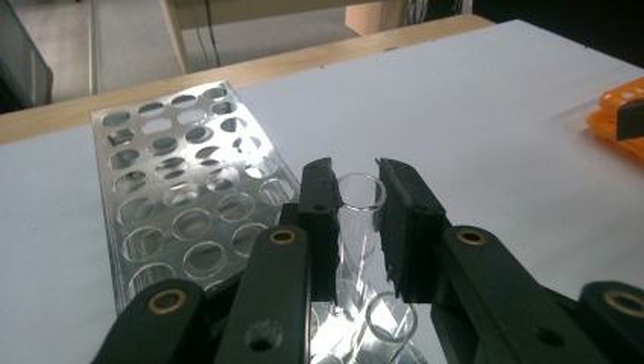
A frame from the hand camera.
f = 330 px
Operator: Please tell me whether the spot at (280, 266) or the spot at (25, 260) is farther from the camera.
(A) the spot at (280, 266)
(B) the spot at (25, 260)
Robot: (B) the spot at (25, 260)
Operator: Am I right that the spot at (175, 207) is closer to the camera than the spot at (40, 65), or not?
(A) Yes
(B) No
Robot: (A) Yes
Operator: From the camera, how far is the spot at (497, 266)?
(A) 64 millimetres
(B) 43 millimetres
Robot: (A) 64 millimetres
Operator: From this vantage point, how far off is the spot at (190, 70)?
(A) 1575 millimetres
(B) 846 millimetres
Robot: (A) 1575 millimetres
Operator: What's the camera depth reading for the spot at (344, 143)?
(A) 61 millimetres
(B) 107 millimetres
(C) 330 millimetres
(D) 188 millimetres
Robot: (C) 330 millimetres
Operator: What is the distance between the spot at (175, 207) and the spot at (280, 266), measured point to point?
(A) 35 millimetres
(B) 130 millimetres
(C) 67 millimetres
Robot: (B) 130 millimetres
